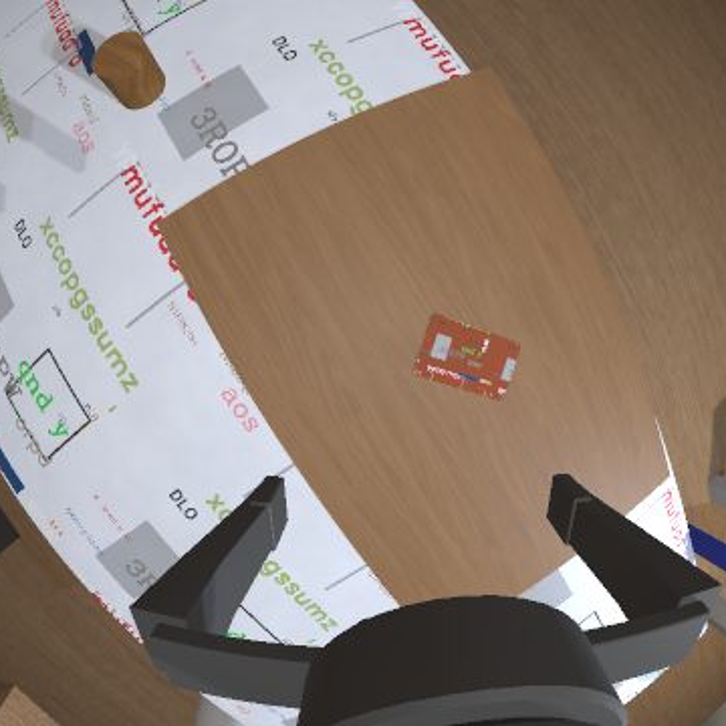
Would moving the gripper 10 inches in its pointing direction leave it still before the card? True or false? false
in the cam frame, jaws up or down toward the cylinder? up
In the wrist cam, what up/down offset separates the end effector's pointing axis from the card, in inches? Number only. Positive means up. 1.1
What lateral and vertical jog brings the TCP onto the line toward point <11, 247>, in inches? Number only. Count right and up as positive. -14.4, 5.7
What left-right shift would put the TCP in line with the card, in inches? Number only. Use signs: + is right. 2.1
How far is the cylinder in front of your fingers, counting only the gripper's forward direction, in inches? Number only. 4.3
